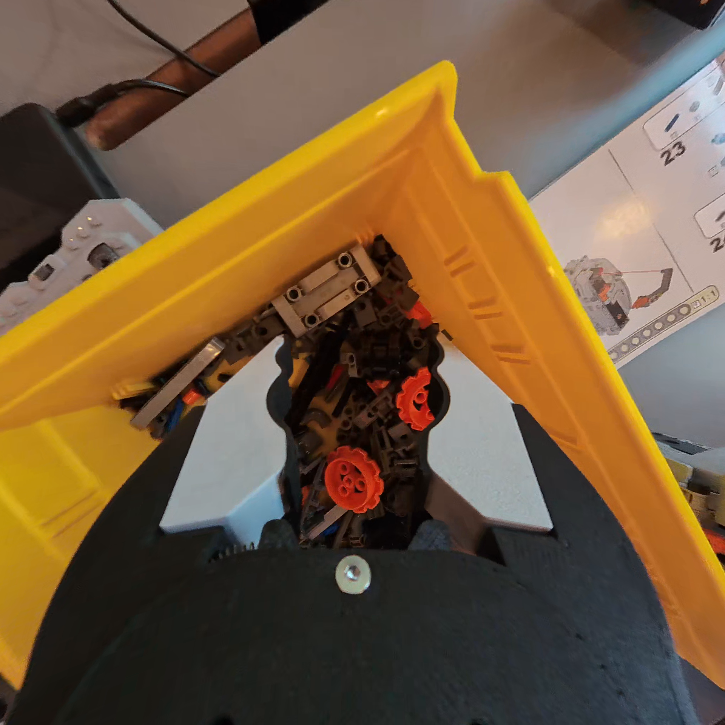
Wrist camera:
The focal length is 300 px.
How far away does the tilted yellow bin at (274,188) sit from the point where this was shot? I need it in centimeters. 8.7 centimeters
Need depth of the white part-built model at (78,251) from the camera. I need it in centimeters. 14.7 centimeters
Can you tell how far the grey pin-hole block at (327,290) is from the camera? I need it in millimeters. 166 millimeters
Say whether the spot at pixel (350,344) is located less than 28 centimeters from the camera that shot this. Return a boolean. true
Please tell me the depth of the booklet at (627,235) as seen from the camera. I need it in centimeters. 18.9 centimeters
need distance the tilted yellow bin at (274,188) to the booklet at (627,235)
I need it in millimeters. 218 millimeters
